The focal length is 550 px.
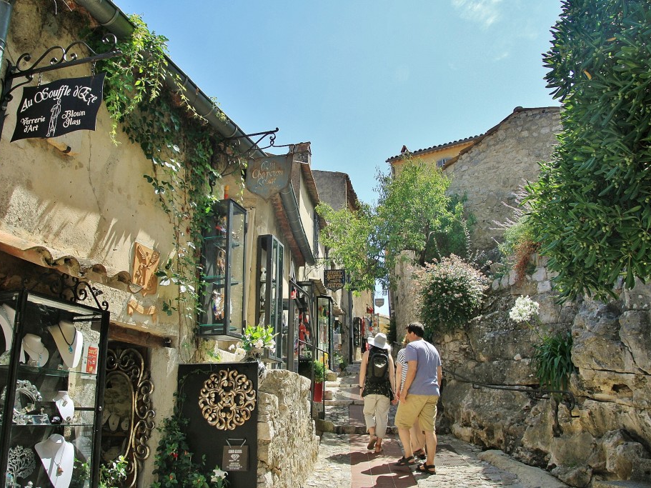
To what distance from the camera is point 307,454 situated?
7500 millimetres

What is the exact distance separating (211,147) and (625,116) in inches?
183

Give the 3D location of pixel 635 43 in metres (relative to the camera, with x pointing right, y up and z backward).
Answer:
(2.21, 1.43, -3.99)

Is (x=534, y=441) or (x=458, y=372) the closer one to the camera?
(x=534, y=441)

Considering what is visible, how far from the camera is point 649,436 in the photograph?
6.47 metres

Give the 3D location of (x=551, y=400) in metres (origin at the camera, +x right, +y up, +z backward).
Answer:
(3.52, -2.44, -8.69)

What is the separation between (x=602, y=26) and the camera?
4332 mm

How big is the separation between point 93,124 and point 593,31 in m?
3.90

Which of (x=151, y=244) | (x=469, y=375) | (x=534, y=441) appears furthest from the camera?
(x=469, y=375)

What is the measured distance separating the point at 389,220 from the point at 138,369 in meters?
12.4

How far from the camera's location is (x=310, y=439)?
7.79 m

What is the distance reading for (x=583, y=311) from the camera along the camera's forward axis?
27.3 feet

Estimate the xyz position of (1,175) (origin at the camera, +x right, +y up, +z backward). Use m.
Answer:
(-2.37, 0.50, -3.96)

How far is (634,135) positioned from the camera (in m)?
4.18

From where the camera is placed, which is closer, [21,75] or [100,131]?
[21,75]

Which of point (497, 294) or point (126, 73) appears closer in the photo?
point (126, 73)

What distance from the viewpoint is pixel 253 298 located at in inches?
340

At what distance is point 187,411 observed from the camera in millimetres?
5696

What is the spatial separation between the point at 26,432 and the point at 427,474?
16.0 ft

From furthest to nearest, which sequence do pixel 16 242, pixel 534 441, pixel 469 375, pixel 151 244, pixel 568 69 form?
pixel 469 375
pixel 534 441
pixel 151 244
pixel 568 69
pixel 16 242

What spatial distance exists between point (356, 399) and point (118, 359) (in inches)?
358

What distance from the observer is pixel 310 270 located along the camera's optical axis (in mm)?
18509

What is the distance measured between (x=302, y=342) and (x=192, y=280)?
743 cm
